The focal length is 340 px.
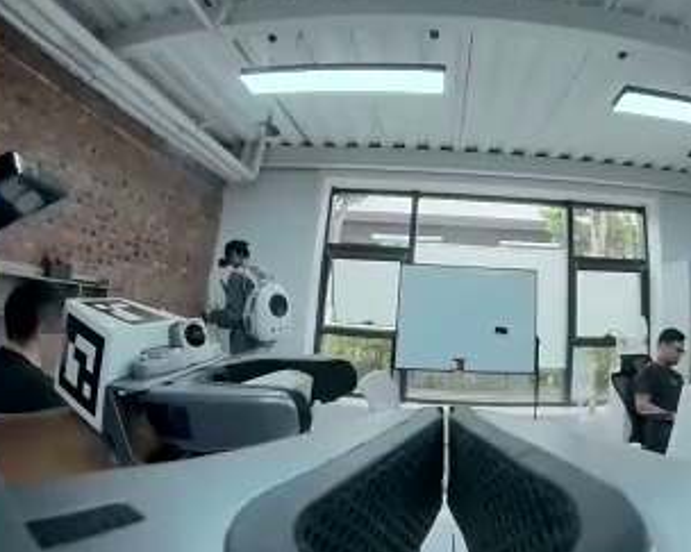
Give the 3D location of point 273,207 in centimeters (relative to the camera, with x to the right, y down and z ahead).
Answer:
(-77.1, -70.7, 369.4)

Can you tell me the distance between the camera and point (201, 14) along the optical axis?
151.5 cm

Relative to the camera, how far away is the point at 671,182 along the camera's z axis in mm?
2433

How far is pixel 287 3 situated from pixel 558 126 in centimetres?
221.5

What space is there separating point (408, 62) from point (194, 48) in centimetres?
149.9

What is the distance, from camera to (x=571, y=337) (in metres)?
2.963

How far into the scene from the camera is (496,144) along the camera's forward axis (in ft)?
9.240

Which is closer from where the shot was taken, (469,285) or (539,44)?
(539,44)

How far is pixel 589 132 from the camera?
7.404 ft

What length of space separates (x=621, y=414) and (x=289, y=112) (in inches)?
154.08

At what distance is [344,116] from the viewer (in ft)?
9.325

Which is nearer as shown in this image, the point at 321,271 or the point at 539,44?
the point at 539,44

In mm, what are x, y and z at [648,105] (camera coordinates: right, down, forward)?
(1632, -950, 1277)

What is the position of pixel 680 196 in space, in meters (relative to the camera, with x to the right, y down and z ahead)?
(3.535, -0.812, 2.498)

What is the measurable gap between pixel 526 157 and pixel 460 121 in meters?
0.884

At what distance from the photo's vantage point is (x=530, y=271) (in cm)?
264.9

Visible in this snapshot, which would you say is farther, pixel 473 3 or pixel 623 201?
pixel 623 201

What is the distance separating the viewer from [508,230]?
10.705 ft

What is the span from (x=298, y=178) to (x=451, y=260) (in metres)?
1.831

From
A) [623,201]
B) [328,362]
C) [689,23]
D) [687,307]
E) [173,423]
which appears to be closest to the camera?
[173,423]

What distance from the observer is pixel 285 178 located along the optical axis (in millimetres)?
3701

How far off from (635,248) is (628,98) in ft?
7.610

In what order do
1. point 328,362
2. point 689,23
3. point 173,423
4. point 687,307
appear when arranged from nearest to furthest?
point 173,423
point 328,362
point 689,23
point 687,307
